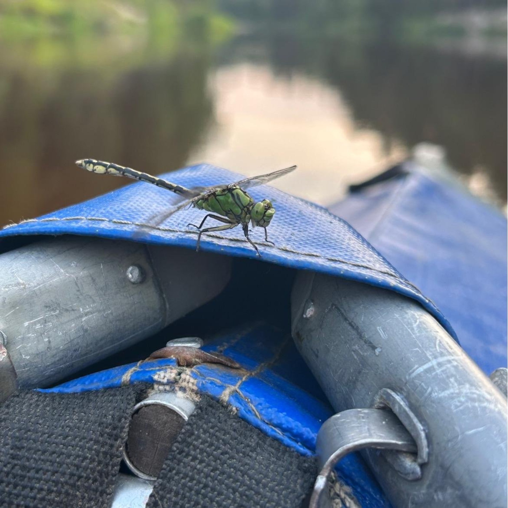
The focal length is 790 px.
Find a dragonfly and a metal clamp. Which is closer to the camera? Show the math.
Dragonfly: at (208, 198), depth ≈ 21.4 cm
Metal clamp: at (169, 404), depth ≈ 17.2 cm
Compare the depths: 17.2 < 21.4
Closer: metal clamp
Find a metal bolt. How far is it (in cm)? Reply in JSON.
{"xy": [185, 342], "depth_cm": 19.3}
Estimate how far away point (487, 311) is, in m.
0.31
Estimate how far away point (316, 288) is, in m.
0.20
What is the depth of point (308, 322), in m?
0.20
